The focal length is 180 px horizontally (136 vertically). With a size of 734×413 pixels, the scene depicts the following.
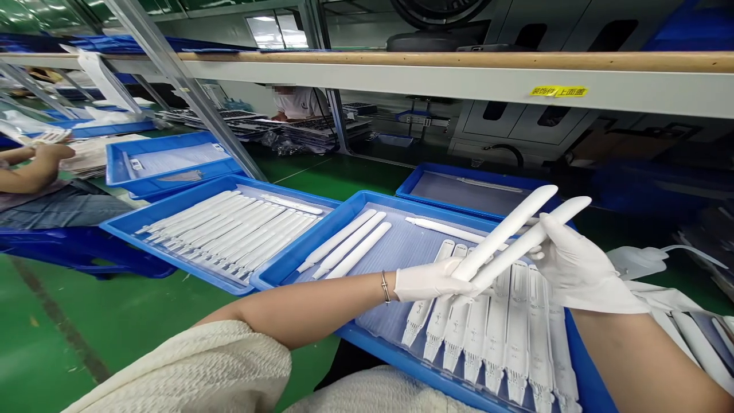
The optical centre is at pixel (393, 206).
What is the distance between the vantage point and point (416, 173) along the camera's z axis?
807 millimetres

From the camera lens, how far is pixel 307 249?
16.56 inches

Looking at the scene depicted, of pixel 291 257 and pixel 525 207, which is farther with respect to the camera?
pixel 291 257

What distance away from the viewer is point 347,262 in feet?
1.332

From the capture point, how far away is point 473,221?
50.6 centimetres

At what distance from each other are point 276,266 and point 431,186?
0.682 m

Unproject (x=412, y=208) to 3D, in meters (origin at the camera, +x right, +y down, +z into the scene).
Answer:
(0.057, 0.007, 0.538)

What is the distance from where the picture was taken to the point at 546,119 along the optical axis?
200.9cm

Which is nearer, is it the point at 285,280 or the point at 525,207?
the point at 525,207

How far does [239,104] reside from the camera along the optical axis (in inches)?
163.86

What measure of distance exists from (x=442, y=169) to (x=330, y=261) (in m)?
0.709

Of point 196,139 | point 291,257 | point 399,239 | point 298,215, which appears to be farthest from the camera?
point 196,139

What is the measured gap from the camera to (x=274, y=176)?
0.971 metres

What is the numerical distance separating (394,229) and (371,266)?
5.44 inches

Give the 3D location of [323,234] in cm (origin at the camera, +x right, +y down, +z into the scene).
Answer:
(-18.0, 9.6, 45.8)

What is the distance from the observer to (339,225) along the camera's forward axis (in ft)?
1.609

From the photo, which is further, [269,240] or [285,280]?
[269,240]

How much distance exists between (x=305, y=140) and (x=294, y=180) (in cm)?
32.6

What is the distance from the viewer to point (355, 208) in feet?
1.775

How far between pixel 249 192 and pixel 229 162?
17.9 centimetres

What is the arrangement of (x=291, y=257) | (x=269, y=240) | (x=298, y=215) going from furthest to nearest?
(x=298, y=215) > (x=269, y=240) > (x=291, y=257)

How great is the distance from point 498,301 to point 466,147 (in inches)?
54.32

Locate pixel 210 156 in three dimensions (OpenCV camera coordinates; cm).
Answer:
(-93.2, -33.5, 91.1)
